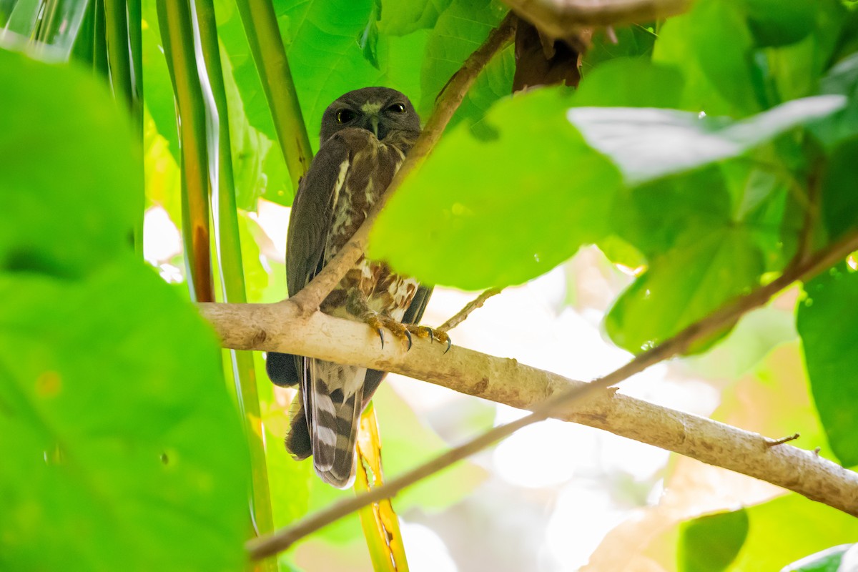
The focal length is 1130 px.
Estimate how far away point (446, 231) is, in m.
0.790
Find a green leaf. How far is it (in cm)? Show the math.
Location: (687, 134)
Edge pixels: (592, 144), (844, 103)
Apparent span = sqrt((844 - 592)**2 + (144 - 103)**2) = 255 px
Physical span ~ 17.0 cm
Depth = focal length * physical span / apparent span = 1130 * 17.0 / 255 = 75.3 cm
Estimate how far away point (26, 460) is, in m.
0.768
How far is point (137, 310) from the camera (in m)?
0.756
